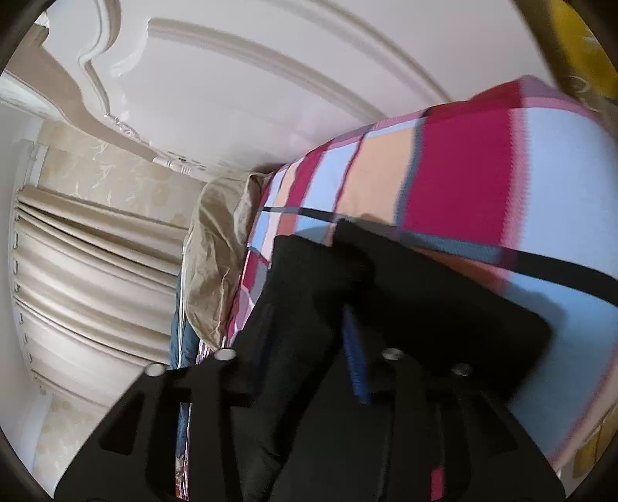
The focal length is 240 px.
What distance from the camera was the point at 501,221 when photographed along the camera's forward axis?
2.51 inches

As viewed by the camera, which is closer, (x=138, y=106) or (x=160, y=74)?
(x=160, y=74)

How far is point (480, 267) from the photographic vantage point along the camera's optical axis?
0.070m

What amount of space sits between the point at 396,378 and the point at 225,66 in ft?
0.746

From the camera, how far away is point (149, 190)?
1.352 metres

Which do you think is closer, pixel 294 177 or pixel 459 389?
pixel 459 389

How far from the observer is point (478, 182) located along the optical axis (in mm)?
75

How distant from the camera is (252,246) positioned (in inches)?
14.65

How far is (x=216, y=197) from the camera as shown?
0.401 metres

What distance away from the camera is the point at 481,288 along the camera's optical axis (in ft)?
0.219

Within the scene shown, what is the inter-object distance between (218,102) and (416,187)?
23.0 centimetres

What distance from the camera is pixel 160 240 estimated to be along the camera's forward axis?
56.72 inches

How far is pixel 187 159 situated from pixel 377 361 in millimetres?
854

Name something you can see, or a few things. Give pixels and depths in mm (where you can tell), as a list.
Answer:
- headboard (231, 69): 147 mm
- pants (309, 301)
- bedspread (463, 173): 82 mm
- pillow (216, 251): 417 mm

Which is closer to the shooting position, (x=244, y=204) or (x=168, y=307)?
(x=244, y=204)

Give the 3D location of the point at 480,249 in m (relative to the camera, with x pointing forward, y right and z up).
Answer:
(0.071, 0.063, 0.000)

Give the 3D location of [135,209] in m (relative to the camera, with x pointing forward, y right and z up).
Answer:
(1.331, -1.222, 0.283)

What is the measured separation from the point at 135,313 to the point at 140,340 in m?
0.241
